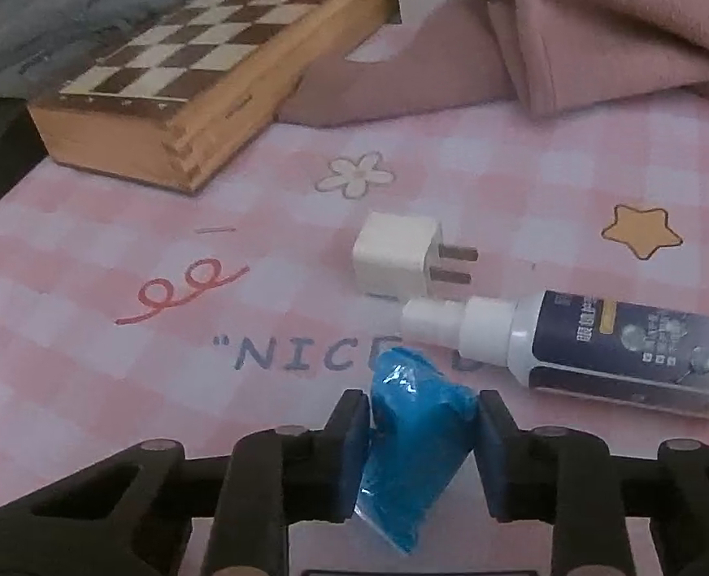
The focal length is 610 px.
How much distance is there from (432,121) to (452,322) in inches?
6.42

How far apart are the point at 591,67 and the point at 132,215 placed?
26.4cm

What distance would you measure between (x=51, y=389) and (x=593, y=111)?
0.311m

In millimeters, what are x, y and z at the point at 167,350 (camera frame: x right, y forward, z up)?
(-79, 248, -27)

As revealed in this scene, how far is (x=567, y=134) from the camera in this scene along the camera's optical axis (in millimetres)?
299

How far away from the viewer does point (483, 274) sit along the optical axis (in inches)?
9.64

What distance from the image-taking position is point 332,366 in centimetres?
22.7

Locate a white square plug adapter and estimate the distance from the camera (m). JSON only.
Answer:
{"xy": [397, 256], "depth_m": 0.226}

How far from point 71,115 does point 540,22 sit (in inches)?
11.01

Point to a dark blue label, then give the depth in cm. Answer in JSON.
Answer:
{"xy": [601, 355], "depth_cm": 17.5}

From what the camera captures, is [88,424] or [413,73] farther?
[413,73]

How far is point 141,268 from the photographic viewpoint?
0.288 m

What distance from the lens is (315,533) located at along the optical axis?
0.182 m

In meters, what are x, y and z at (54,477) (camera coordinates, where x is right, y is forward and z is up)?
(-0.121, 0.213, -0.075)

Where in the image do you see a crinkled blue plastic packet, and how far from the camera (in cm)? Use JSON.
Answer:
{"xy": [414, 452], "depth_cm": 13.6}

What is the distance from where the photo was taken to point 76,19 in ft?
1.333

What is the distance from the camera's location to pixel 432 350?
223 millimetres

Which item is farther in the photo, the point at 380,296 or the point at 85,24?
the point at 85,24

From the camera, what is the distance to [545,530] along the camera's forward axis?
0.553ft

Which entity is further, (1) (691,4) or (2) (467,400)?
(1) (691,4)
